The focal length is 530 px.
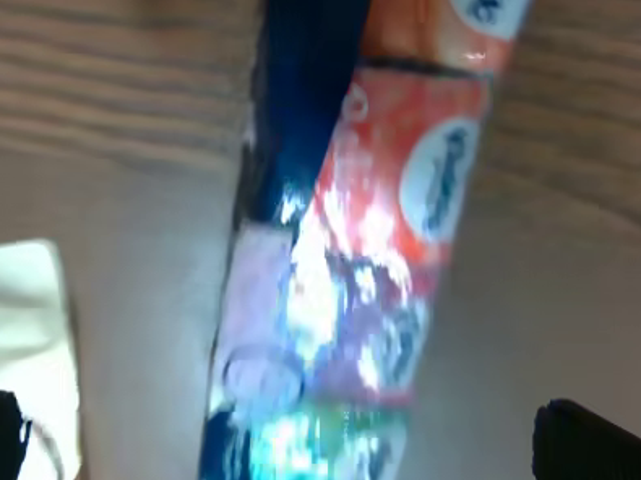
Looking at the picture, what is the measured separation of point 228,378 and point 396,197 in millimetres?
81

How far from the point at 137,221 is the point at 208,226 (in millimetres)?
29

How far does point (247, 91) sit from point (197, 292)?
0.086 metres

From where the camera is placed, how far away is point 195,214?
0.209 m

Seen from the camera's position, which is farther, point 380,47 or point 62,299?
point 62,299

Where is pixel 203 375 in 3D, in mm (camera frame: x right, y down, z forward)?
(-53, 61, 236)

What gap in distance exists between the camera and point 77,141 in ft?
0.643

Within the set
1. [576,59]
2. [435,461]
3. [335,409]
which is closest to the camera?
[335,409]

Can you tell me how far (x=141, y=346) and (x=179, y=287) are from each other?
35 millimetres

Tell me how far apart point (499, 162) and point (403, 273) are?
7.8 centimetres

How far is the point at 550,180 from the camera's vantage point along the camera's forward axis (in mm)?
214

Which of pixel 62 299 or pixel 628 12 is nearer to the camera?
pixel 628 12

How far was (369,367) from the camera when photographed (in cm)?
17.3

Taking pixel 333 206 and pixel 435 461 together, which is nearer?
pixel 333 206

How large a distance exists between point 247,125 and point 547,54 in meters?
0.113

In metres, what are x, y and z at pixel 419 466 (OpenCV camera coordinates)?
(0.048, 0.110, 0.261)

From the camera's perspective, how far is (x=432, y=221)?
0.153 meters

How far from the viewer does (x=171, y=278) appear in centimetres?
21.8

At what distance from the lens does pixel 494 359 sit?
24.2 cm

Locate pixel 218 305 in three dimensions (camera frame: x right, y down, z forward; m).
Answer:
(-0.044, 0.028, 0.224)

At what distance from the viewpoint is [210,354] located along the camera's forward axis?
0.232 m

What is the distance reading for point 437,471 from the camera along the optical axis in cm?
26.3

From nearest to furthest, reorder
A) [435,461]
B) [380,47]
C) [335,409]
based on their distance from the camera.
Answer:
[380,47] < [335,409] < [435,461]
